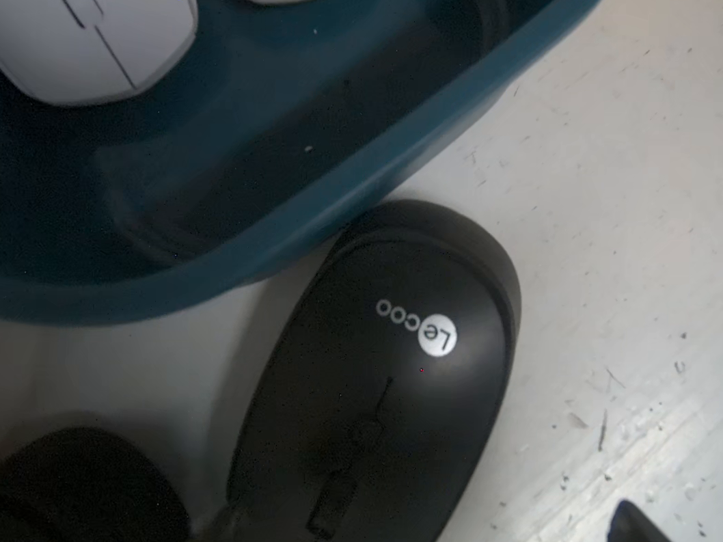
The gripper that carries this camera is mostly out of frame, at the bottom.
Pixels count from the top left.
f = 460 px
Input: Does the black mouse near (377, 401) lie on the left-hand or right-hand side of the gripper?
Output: Left
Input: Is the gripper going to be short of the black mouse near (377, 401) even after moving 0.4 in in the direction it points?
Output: Yes
